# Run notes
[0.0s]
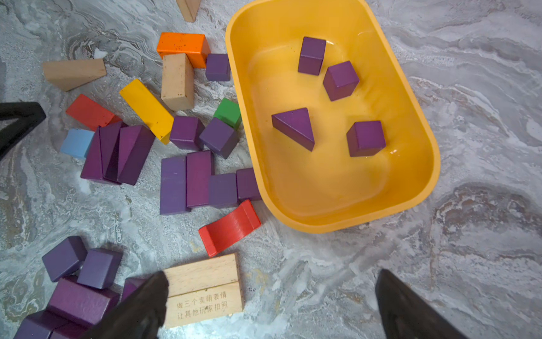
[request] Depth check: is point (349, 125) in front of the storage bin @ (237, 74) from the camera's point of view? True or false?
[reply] false
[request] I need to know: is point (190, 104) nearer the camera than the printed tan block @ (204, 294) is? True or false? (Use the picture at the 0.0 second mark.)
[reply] false
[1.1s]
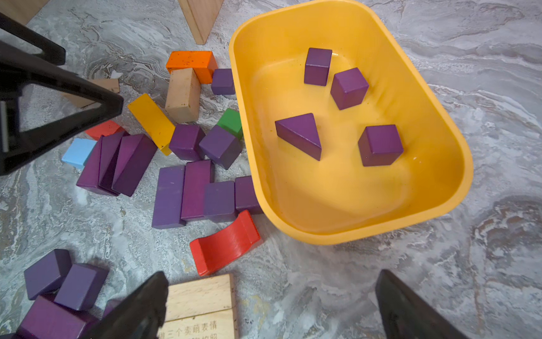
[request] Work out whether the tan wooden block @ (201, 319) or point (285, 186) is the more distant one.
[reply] point (285, 186)
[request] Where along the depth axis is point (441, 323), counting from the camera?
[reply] 68 mm
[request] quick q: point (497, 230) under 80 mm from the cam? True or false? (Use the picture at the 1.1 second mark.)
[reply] false
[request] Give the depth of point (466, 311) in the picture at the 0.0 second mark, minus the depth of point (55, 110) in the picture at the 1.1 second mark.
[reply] -87 mm
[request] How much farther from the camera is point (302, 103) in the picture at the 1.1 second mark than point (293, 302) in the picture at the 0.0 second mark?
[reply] 44 mm
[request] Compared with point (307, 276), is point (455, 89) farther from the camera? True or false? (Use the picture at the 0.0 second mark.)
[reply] true
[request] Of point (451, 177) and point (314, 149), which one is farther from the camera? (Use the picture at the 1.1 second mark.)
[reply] point (314, 149)
